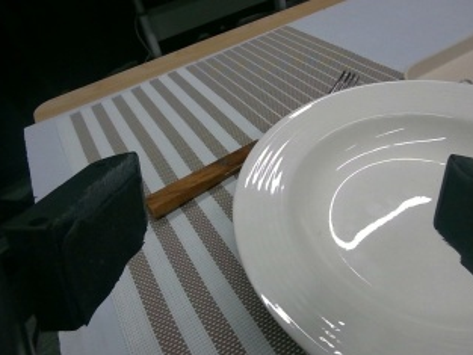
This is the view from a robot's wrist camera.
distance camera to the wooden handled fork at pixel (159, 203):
21.6 cm
